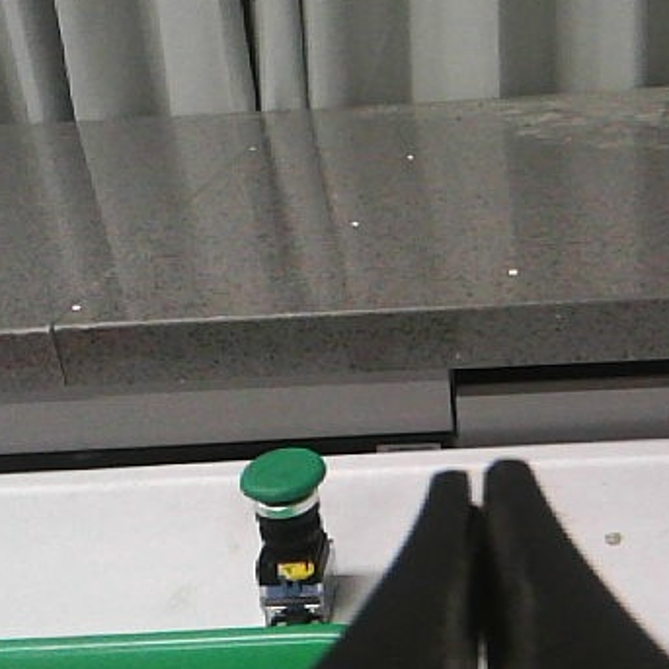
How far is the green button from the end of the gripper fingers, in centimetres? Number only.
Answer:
33
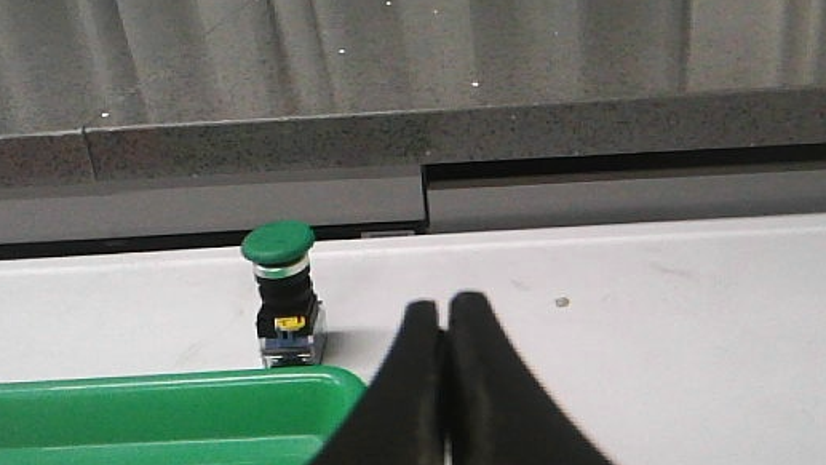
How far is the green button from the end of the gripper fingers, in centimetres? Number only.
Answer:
31
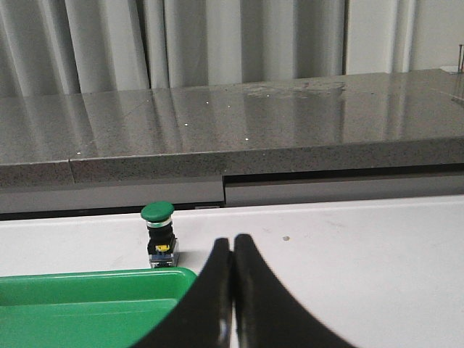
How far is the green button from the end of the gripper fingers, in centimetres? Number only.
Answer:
31
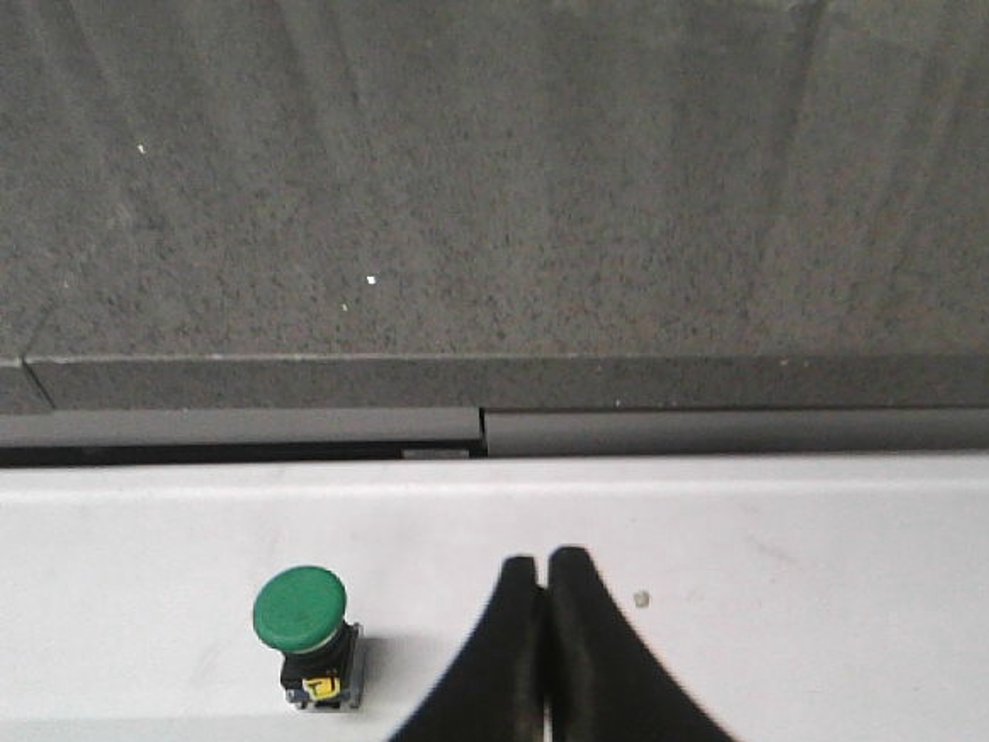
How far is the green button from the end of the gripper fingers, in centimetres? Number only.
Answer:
26
